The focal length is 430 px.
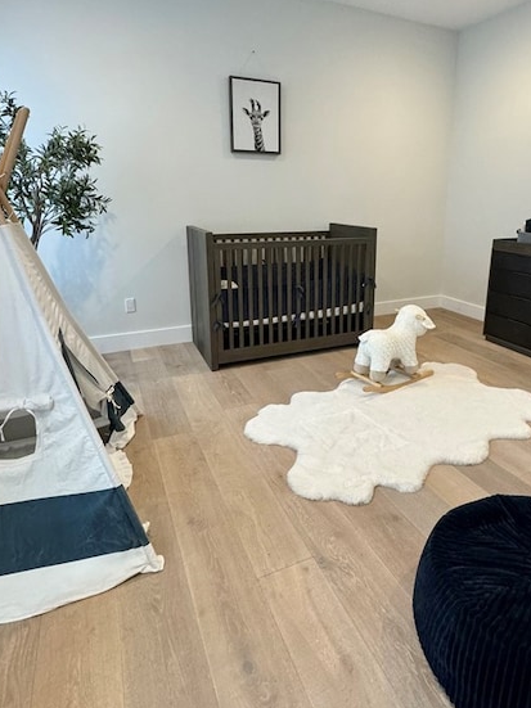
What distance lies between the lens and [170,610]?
1.49 meters

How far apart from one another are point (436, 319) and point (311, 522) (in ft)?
9.98

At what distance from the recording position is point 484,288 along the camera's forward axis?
4022mm

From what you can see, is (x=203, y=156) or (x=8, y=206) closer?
(x=8, y=206)

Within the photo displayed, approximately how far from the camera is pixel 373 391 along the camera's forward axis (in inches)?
106

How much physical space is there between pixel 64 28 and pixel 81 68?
25 centimetres

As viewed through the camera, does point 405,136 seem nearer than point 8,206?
No

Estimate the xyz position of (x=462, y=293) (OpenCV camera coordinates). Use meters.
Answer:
(2.09, -0.66, 4.31)

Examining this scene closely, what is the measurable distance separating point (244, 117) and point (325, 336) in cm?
186

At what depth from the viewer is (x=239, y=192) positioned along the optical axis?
11.4 ft

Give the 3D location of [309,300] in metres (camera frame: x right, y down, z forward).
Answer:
(0.34, -0.43, 3.21)

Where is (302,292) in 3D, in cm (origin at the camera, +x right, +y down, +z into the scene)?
(29, -49, 318)

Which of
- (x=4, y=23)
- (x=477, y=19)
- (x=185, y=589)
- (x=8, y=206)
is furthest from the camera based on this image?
(x=477, y=19)

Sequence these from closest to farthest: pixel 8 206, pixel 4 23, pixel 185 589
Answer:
pixel 185 589
pixel 8 206
pixel 4 23

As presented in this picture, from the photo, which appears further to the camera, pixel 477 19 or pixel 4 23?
pixel 477 19

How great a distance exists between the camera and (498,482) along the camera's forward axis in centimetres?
189

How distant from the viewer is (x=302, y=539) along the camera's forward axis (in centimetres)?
169

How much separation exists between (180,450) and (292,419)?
59cm

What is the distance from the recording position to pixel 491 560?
121 centimetres

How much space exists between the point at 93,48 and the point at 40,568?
121 inches

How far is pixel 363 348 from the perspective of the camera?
277cm

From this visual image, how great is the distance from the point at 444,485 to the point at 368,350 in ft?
3.37

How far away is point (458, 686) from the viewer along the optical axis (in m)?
1.12
